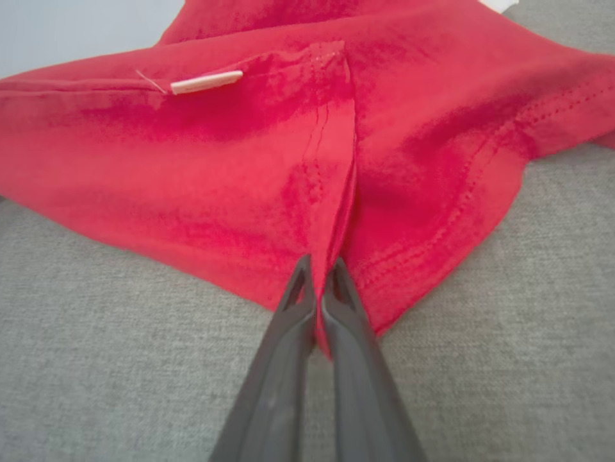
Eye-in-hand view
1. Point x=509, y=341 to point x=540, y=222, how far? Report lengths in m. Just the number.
0.042
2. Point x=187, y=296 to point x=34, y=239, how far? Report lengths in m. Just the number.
0.081
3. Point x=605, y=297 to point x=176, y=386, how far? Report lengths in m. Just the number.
0.123
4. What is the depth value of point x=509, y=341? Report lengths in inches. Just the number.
3.1
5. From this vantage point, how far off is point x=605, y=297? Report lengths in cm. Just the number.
8.0
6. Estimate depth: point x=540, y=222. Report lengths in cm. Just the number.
9.5
